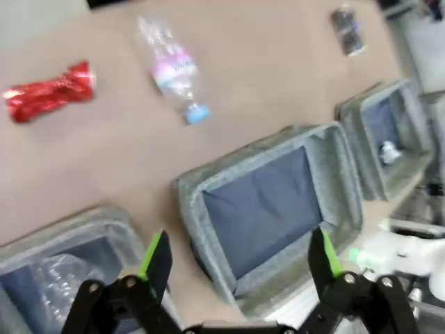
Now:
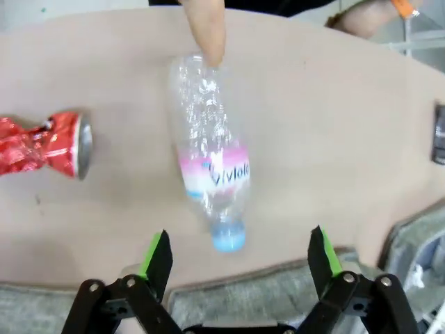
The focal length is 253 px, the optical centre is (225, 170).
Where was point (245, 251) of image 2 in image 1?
[217, 135]
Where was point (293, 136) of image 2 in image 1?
[218, 53]
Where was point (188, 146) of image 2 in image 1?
[154, 60]
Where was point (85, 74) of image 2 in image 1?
[83, 49]
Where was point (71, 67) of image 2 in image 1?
[73, 48]
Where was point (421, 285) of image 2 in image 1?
[397, 156]
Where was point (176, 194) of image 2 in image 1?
[156, 103]
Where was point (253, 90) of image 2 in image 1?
[183, 33]
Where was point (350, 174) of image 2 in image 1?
[272, 69]
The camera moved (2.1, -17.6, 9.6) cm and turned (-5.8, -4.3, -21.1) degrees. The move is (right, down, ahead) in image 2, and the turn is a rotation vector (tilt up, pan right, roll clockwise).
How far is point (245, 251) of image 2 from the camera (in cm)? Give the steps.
Same point in image 1: (217, 135)
Lens distortion: small
Without the rotation = (217, 135) rotated by (5.8, 4.3, 21.1) degrees = (254, 112)
Shift in y = 112 - 251 = -139 px
Pixels from centre = 112 - 170 = -58 px
Depth = (focal length * move down - pixels from centre * move ahead) / shift = (253 * (-17.6) - (-58) * 9.6) / (-139) = (-4452.8 - (-556.8)) / (-139) = -3896 / (-139) = 28.0 cm
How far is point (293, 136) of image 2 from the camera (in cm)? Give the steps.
Same point in image 1: (218, 53)
Lens distortion: too large to triangulate
Estimated depth ~ 25.8 cm
